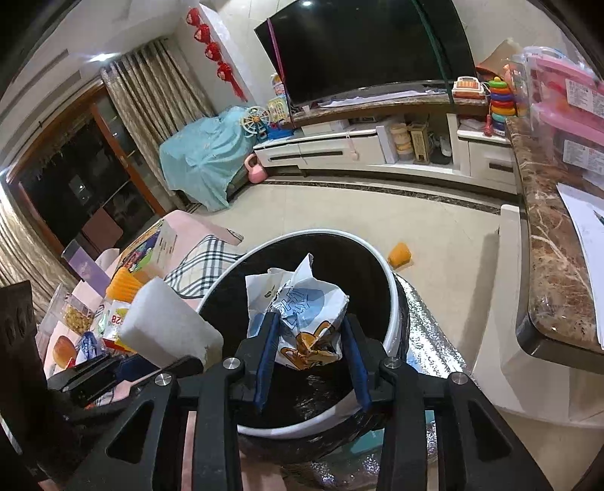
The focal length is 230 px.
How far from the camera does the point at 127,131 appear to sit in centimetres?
170.4

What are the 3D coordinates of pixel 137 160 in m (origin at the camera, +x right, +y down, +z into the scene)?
(-1.913, -1.113, 1.936)

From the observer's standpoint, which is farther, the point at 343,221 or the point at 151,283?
the point at 343,221

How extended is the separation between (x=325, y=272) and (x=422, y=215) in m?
0.813

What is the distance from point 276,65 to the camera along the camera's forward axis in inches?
42.69

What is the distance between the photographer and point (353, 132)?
3.470ft

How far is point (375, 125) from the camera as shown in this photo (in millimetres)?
990

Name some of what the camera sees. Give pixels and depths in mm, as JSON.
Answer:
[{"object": "snack bag", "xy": [298, 314], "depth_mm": 105}, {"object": "bin", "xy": [393, 321], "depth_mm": 134}, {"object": "orange cup", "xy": [400, 255], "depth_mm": 747}]

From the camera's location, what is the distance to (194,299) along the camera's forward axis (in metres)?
0.285

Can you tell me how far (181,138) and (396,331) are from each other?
8.031 feet

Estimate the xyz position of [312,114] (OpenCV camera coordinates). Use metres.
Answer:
(0.032, -0.856, 1.189)

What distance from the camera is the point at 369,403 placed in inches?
2.50

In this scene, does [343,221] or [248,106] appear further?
[248,106]

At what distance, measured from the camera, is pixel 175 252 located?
0.441 meters

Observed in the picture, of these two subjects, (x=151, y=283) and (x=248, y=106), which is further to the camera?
(x=248, y=106)

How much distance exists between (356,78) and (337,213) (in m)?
0.772

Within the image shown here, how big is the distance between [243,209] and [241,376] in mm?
1702

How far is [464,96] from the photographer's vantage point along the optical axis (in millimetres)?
595
